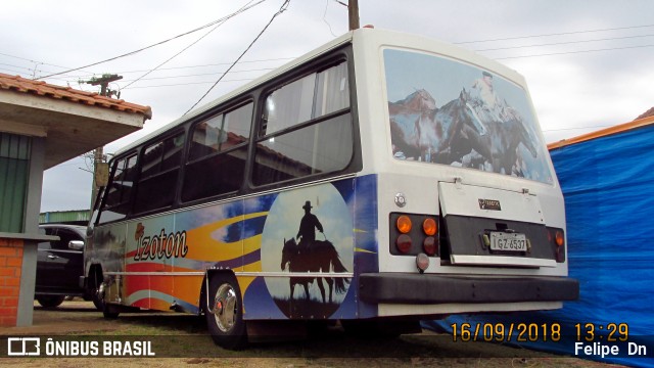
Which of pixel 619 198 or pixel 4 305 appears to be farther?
pixel 4 305

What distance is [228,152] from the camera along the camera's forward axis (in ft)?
19.5

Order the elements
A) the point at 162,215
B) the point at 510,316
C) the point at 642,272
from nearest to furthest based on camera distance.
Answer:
the point at 642,272
the point at 510,316
the point at 162,215

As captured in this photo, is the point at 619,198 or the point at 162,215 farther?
the point at 162,215

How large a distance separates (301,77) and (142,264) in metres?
4.04

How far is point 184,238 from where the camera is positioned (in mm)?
6617

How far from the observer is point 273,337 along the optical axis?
5465mm

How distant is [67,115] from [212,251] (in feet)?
9.50

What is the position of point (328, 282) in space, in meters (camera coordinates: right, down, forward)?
(0.01, 0.74, 4.34)

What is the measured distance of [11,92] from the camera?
6754 mm

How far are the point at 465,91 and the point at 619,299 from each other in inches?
93.9

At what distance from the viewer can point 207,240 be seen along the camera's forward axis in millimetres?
6098

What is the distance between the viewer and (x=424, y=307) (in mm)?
4098

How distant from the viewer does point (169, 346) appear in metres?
6.15

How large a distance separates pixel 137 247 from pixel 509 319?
493cm

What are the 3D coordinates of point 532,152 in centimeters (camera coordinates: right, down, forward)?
(192, -29, 539)

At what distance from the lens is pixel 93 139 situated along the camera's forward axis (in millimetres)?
8516

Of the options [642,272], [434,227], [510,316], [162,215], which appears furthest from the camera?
[162,215]

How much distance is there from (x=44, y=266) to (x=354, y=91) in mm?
8951

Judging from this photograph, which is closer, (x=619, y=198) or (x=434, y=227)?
(x=434, y=227)

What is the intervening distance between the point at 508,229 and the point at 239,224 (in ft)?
8.03

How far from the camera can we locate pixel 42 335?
22.0ft

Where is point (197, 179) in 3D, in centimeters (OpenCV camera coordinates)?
(-146, -5, 652)
